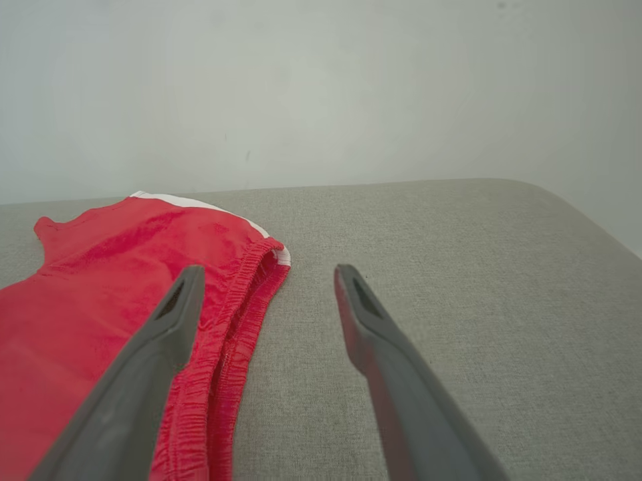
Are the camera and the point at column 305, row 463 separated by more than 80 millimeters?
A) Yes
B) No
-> A) Yes
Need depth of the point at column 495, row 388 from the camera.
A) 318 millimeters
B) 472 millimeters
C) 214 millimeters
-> C) 214 millimeters
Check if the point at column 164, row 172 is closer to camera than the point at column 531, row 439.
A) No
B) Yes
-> A) No
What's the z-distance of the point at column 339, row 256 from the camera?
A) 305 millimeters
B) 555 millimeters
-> A) 305 millimeters
